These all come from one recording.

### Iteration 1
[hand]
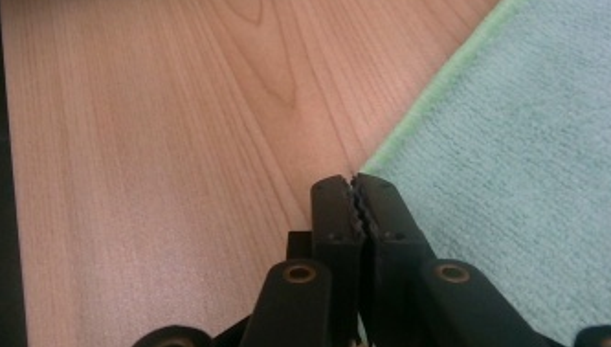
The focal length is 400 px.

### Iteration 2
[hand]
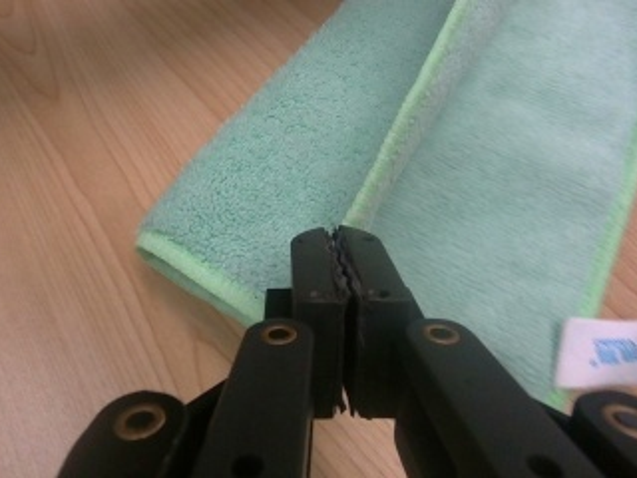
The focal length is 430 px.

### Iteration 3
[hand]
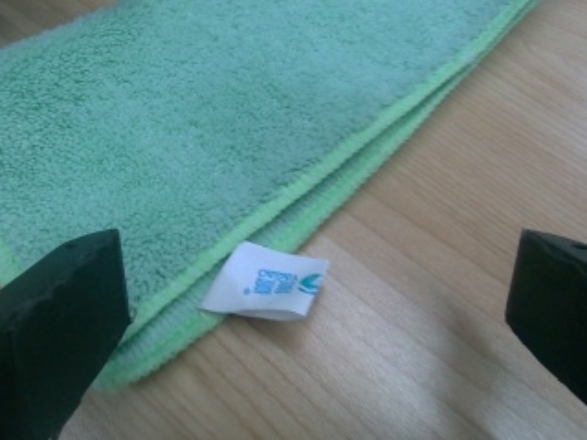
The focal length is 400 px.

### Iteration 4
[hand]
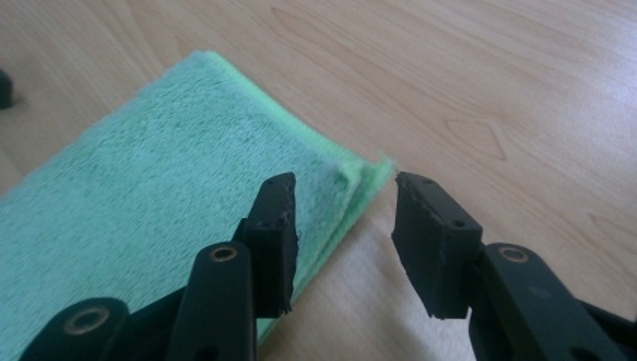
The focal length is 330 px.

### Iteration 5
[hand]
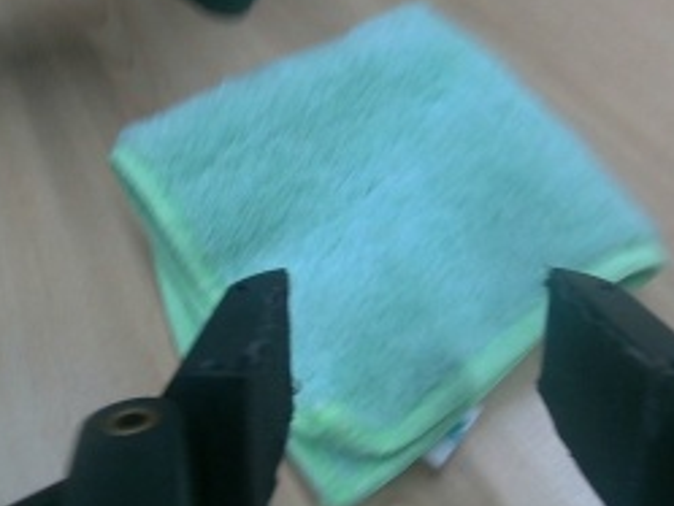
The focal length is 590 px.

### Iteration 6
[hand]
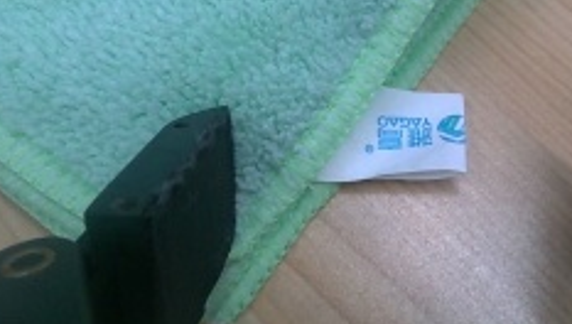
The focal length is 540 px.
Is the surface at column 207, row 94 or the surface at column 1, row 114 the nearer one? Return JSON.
{"value": "surface at column 207, row 94"}
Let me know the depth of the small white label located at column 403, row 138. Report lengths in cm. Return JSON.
{"value_cm": 10.7}
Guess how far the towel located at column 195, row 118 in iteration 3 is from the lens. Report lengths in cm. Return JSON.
{"value_cm": 13.7}
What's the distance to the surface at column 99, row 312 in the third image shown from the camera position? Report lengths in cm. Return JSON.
{"value_cm": 7.3}
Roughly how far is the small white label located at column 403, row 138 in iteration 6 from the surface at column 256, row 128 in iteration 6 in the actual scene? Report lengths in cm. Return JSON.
{"value_cm": 3.2}
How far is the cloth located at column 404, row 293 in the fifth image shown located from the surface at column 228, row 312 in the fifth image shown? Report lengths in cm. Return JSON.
{"value_cm": 9.3}
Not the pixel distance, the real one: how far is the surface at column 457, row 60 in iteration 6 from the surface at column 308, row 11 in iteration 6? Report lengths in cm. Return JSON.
{"value_cm": 4.2}
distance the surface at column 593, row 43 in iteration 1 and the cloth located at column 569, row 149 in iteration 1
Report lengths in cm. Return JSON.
{"value_cm": 4.0}
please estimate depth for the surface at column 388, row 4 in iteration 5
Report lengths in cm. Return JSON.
{"value_cm": 26.0}
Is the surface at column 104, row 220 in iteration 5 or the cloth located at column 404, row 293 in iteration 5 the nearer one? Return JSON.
{"value": "cloth located at column 404, row 293 in iteration 5"}
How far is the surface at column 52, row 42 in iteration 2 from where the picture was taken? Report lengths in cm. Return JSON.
{"value_cm": 21.9}
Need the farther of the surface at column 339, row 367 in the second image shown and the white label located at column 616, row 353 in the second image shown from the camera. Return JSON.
{"value": "white label located at column 616, row 353 in the second image shown"}
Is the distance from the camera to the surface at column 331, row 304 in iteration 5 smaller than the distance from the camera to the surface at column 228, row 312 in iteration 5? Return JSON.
{"value": false}
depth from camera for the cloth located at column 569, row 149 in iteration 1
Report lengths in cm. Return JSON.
{"value_cm": 11.4}
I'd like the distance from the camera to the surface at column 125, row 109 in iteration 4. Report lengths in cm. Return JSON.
{"value_cm": 14.9}
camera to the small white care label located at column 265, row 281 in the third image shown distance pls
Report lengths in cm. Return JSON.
{"value_cm": 10.8}
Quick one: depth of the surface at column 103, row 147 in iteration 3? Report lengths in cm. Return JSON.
{"value_cm": 13.1}
